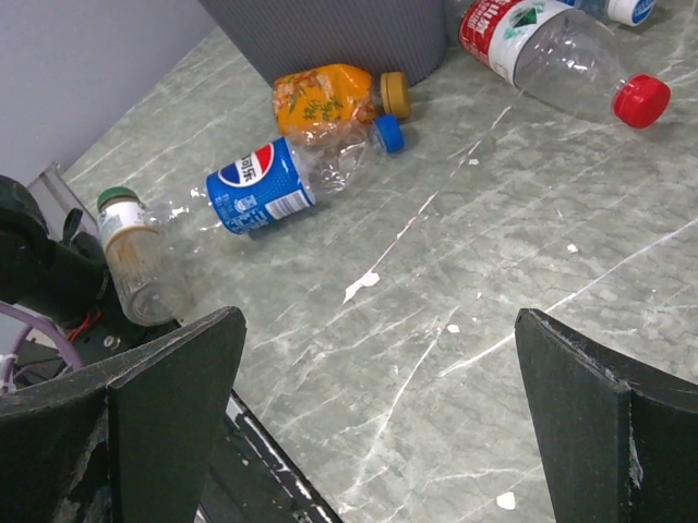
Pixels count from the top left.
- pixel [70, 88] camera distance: 65.2 centimeters
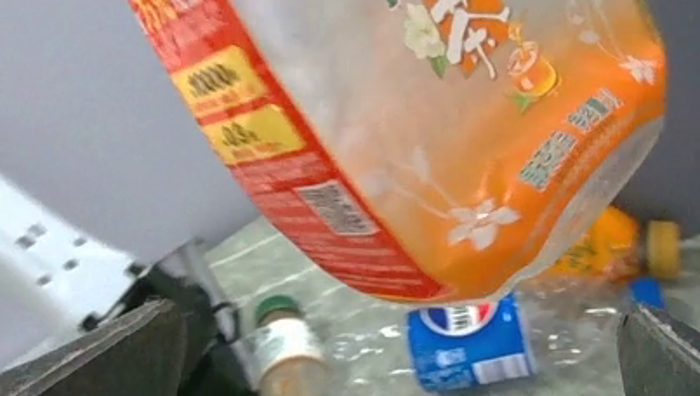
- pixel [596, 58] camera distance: 18.0 centimeters
